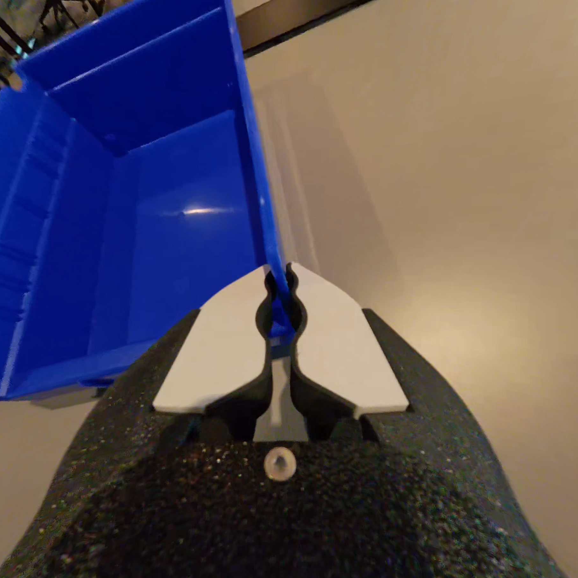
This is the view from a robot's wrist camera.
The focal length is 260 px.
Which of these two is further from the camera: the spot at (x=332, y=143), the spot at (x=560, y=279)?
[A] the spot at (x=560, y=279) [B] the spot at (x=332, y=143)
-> B
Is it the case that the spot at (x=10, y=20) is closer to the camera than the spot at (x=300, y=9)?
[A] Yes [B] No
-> B
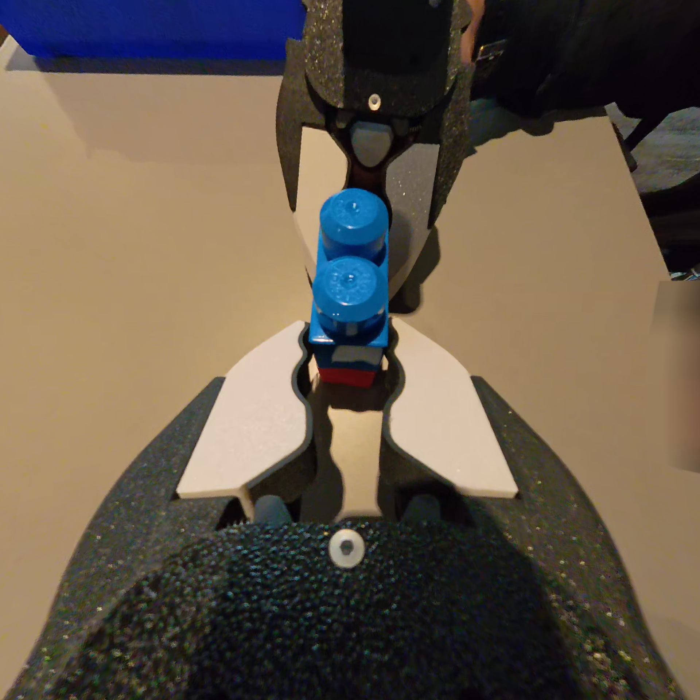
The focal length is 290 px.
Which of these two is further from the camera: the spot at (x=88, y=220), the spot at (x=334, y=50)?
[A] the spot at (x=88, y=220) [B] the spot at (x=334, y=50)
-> A
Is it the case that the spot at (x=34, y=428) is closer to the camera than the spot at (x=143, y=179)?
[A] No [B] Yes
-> B
